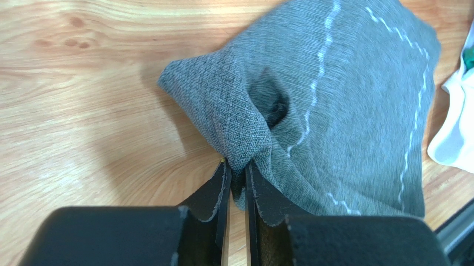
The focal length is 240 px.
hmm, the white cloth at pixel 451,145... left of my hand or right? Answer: right
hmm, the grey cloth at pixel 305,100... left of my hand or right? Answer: right
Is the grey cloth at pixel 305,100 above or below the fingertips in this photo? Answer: above
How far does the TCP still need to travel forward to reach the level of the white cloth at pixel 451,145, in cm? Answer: 9.4 centimetres
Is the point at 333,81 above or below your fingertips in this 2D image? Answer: above
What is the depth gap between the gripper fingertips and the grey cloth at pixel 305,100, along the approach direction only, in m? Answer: 0.061 metres
